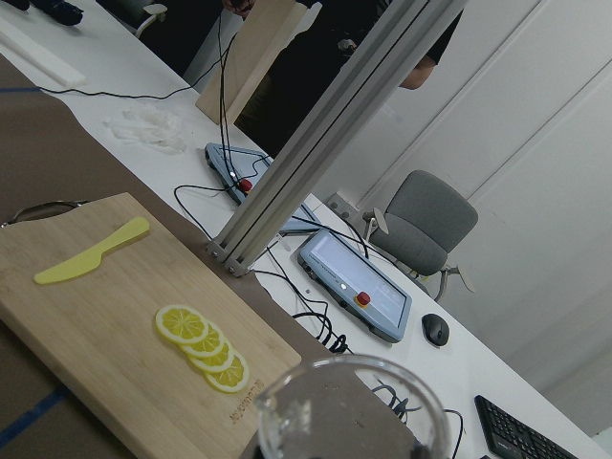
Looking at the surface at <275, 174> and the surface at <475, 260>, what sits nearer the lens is the surface at <275, 174>.
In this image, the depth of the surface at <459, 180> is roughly 2.37 m.
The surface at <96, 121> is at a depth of 0.91 m.
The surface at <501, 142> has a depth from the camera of 2.24 m.
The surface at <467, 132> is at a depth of 2.28 m.
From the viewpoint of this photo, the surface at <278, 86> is 1.51 m away.
